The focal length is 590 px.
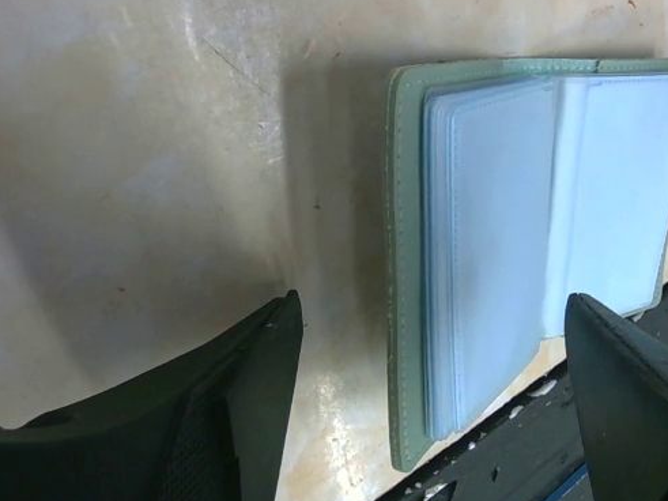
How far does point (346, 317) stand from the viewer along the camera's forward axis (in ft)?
0.554

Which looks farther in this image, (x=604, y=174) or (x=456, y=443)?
(x=456, y=443)

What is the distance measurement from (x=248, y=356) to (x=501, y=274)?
90 mm

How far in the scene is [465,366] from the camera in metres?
0.165

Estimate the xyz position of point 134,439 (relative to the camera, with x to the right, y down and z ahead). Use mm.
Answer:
(-23, 22, 73)

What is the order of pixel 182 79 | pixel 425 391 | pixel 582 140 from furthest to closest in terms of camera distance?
pixel 582 140, pixel 425 391, pixel 182 79

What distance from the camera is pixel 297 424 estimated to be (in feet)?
0.564

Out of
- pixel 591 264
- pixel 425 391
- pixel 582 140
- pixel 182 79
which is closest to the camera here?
pixel 182 79

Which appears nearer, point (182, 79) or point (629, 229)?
point (182, 79)

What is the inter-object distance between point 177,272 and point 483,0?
0.110 m

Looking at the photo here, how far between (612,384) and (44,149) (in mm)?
115

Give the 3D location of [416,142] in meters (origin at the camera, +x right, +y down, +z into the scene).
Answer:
(0.020, -0.026, 0.137)

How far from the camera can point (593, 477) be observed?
0.116m

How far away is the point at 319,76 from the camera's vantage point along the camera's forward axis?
0.466 ft

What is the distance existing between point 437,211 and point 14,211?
0.286ft

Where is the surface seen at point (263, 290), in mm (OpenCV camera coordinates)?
(-17, 10, 153)

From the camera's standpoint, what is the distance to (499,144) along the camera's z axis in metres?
0.155

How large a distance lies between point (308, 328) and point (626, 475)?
0.090 metres

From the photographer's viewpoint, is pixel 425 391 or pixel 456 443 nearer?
pixel 425 391

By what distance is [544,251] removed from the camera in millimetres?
192

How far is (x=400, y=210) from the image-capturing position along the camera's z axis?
0.140 m

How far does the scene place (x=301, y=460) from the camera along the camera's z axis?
0.177 m
